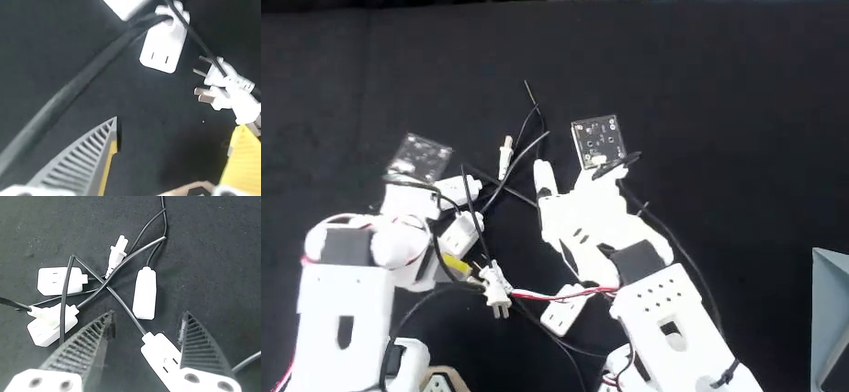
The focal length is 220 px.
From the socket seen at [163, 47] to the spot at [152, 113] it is 62 millimeters.
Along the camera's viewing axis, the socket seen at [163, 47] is 178 millimeters out.
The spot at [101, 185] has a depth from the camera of 97 millimeters.
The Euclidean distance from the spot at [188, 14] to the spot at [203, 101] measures 76 millimeters.
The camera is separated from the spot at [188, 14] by 182 millimeters.
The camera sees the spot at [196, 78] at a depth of 195 millimeters.
